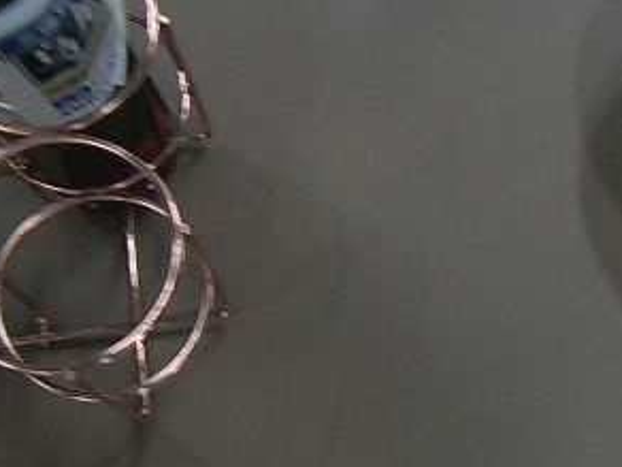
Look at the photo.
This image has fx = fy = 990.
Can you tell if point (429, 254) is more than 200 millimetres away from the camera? Yes.
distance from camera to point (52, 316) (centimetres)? Roughly 47.2 centimetres from the viewpoint.
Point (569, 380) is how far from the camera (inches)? The camera is 17.6 inches from point (569, 380).
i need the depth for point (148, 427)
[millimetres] Estimated at 452 millimetres.
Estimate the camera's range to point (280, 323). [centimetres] Its depth is about 46.4 centimetres.
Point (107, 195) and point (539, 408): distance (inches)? My estimate is 8.5 inches.
